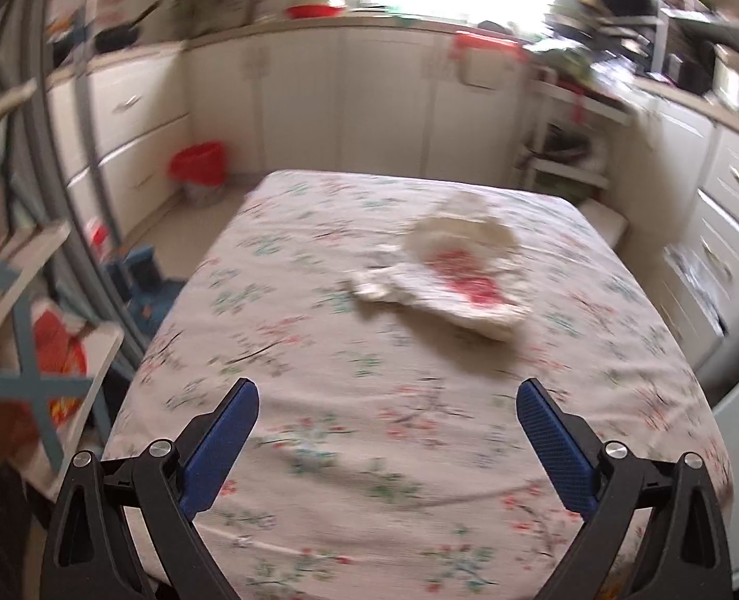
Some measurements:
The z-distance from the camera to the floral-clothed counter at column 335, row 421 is 0.18 m.
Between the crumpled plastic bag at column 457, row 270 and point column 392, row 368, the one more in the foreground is point column 392, row 368.
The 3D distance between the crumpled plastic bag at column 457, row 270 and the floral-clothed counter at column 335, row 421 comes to 0.18 m.
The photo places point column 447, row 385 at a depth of 0.21 m.
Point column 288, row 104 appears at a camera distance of 1.13 m.
